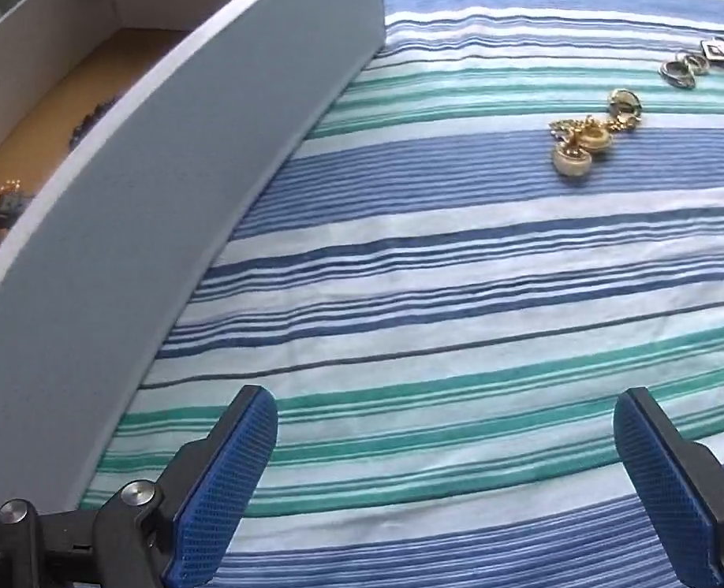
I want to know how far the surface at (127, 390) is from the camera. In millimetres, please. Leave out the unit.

209

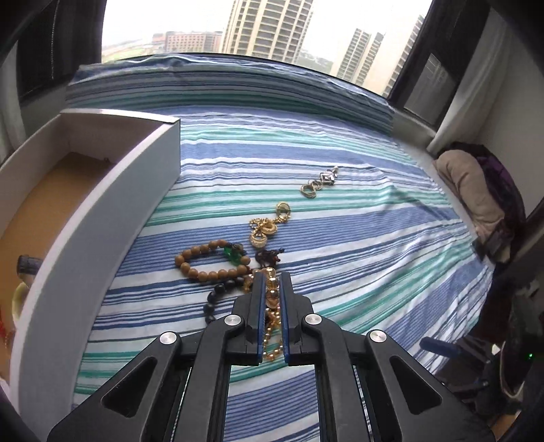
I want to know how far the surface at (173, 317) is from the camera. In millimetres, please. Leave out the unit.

189

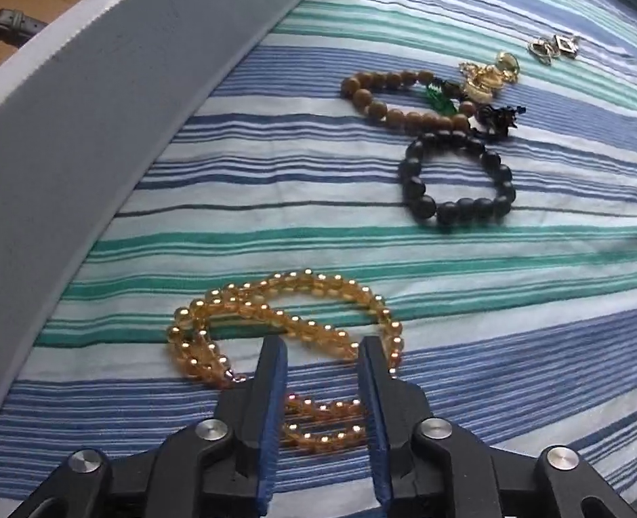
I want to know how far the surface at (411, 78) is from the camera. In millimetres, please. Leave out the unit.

252

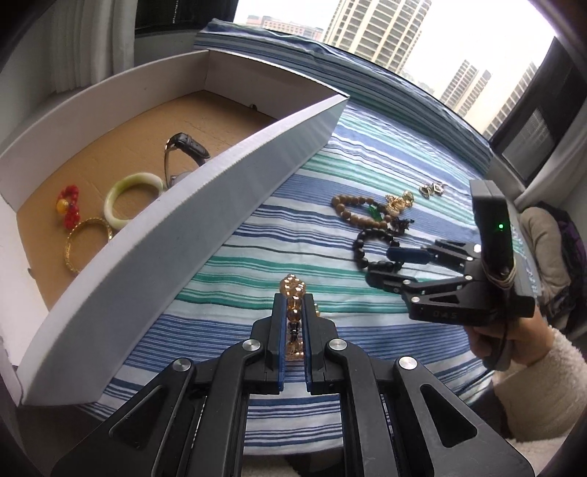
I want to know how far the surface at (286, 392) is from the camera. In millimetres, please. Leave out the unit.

160

